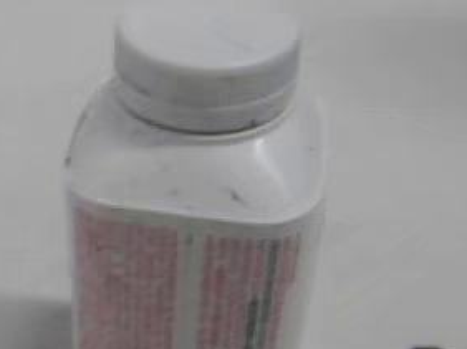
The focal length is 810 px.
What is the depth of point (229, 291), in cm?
17.4
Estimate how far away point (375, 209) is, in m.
0.319
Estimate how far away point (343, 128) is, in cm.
36.9
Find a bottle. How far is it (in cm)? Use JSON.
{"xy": [194, 282], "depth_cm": 17.3}
